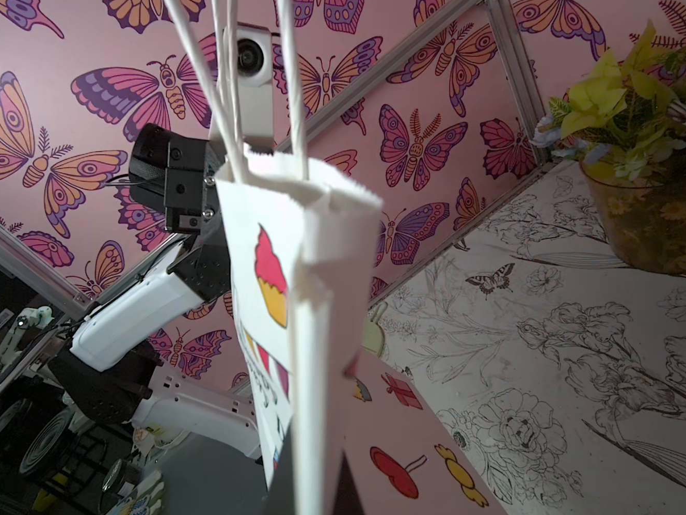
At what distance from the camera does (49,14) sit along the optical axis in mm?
498

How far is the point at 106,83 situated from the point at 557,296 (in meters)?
0.84

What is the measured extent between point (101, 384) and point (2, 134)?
0.47m

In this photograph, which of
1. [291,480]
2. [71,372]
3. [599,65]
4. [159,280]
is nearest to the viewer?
[291,480]

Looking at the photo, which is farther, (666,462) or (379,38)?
(379,38)

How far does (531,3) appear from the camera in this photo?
0.64 m

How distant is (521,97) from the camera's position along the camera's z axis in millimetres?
784

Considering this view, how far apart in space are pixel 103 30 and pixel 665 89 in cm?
81.7

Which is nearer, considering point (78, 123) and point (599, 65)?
point (599, 65)

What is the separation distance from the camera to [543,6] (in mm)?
630

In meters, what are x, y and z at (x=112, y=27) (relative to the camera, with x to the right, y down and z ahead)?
(-0.390, -0.362, 0.531)

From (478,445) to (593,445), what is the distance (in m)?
0.13

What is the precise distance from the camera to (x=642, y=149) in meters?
0.47

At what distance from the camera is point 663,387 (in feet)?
1.54

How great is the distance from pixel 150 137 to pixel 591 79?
1.827 ft

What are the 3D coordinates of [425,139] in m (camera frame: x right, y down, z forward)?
(0.177, -0.244, 0.775)

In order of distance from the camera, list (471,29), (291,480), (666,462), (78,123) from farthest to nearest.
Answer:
(471,29) > (78,123) > (666,462) > (291,480)

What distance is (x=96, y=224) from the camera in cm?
64.4

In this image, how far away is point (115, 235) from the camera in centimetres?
66.3

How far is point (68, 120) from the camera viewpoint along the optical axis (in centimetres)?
56.2

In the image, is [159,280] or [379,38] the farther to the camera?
[379,38]

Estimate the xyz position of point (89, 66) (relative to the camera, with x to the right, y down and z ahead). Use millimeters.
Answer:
(-438, -306, 541)

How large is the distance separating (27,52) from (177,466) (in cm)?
84.6
